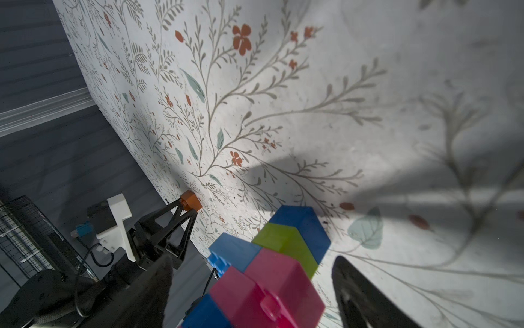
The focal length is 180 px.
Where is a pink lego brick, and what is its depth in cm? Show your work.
Pixel: (292, 299)
Edge pixels: (260, 305), (307, 276)
Apparent size = sqrt((307 - 260)^2 + (305 - 276)^2) = 55 px
Actual size ≈ 2.7 cm
Distance = focal length * actual size / apparent size = 180 * 2.7 / 55 = 8.8 cm
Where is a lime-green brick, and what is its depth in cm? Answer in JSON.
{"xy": [281, 238], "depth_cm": 11.7}
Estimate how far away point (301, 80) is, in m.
0.085
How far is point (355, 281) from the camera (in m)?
0.074
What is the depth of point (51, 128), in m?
0.632
